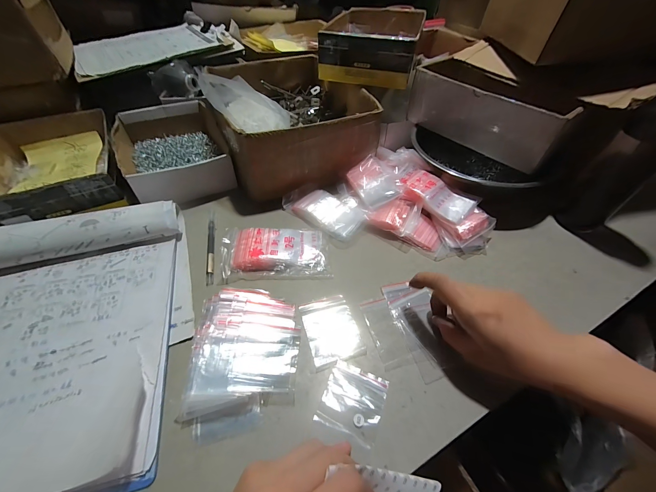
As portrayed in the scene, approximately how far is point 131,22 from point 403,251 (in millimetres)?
953

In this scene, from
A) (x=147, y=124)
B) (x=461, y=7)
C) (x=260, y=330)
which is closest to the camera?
(x=260, y=330)

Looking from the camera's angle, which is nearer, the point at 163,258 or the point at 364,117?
the point at 163,258

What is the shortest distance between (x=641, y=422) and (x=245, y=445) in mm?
319

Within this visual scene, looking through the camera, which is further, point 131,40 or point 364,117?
point 131,40

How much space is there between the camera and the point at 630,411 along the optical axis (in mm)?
210

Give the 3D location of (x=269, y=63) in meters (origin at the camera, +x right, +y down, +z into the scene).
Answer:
(-0.128, -0.400, 0.607)

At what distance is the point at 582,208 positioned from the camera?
0.44 metres

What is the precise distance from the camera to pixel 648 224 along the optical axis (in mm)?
454

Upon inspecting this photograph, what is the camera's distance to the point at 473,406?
273 mm

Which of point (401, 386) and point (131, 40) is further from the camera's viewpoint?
point (131, 40)

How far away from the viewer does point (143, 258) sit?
14.70 inches

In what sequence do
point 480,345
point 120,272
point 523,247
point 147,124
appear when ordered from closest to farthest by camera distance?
1. point 480,345
2. point 120,272
3. point 523,247
4. point 147,124

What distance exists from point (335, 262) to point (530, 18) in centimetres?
46.7

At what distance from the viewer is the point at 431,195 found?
0.42 m

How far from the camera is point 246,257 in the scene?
1.219 ft

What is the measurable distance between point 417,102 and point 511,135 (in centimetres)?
17.5

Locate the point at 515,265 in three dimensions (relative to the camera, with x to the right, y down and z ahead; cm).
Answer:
(26.8, 2.8, 39.4)

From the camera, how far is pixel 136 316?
323 millimetres

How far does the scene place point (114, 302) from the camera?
13.29 inches

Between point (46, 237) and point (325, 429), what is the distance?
41.9 centimetres

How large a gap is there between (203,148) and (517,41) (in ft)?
1.88

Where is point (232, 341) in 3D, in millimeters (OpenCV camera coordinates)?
(-104, 103, 299)
